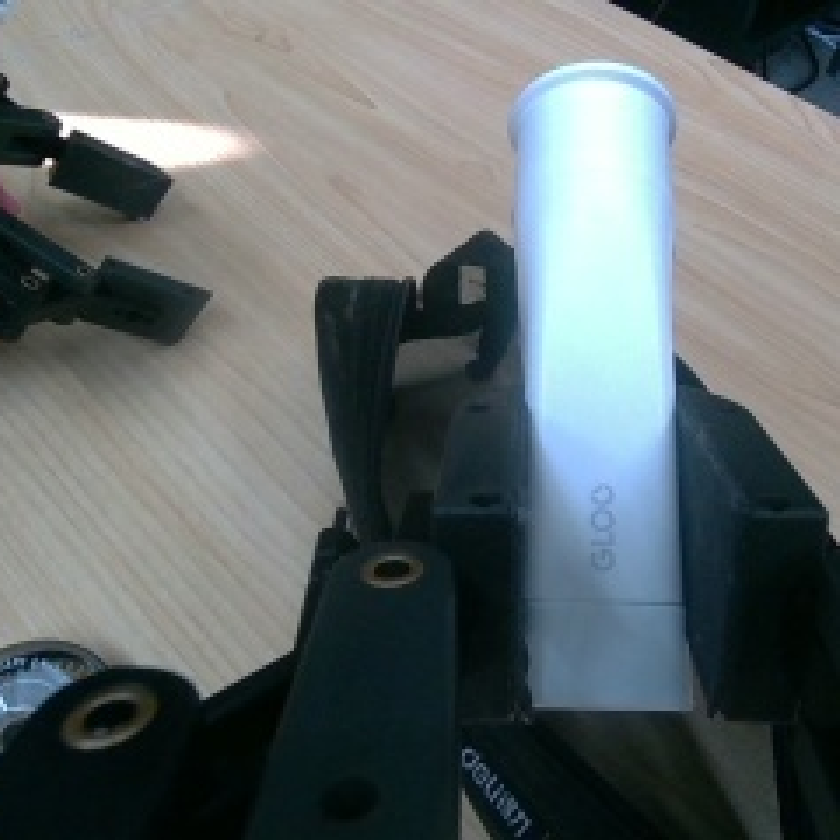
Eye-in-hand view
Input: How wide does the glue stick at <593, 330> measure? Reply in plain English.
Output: 21 millimeters
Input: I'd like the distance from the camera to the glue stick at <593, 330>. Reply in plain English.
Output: 110 millimeters.
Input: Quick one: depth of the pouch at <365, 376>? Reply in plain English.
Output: 191 millimeters from the camera.
